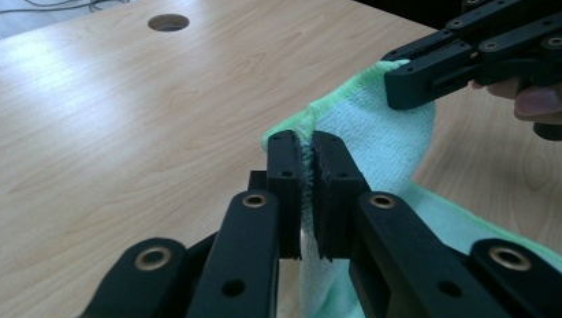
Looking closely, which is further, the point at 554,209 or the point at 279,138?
the point at 554,209

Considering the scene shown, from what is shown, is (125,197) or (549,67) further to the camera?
(125,197)

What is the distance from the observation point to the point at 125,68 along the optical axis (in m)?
0.296

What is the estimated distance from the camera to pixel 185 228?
0.187 meters

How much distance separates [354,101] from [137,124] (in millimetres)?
184

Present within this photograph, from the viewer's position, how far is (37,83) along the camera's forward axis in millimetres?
271

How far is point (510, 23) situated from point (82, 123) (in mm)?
301

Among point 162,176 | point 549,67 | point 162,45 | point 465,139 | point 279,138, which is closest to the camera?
point 279,138

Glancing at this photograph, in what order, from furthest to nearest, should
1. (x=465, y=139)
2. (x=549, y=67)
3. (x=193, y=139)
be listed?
(x=465, y=139)
(x=193, y=139)
(x=549, y=67)

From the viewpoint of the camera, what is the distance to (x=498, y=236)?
7.78 inches

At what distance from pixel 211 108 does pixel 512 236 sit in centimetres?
24.9

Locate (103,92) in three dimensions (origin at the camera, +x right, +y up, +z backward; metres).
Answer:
(-0.162, 0.061, -0.270)

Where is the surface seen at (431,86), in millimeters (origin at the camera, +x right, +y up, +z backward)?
(75, 36, -147)

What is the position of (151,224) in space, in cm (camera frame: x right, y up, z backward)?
(-8.2, -4.2, -18.7)

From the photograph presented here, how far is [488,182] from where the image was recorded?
0.758 feet

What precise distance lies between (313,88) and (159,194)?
0.177m

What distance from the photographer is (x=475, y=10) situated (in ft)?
0.534

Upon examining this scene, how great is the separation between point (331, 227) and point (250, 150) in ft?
0.538

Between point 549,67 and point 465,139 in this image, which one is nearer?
point 549,67

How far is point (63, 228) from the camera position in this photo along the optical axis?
181 millimetres

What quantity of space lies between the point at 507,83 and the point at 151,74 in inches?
11.53

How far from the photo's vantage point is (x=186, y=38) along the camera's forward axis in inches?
13.54

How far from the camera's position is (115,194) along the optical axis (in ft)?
0.655
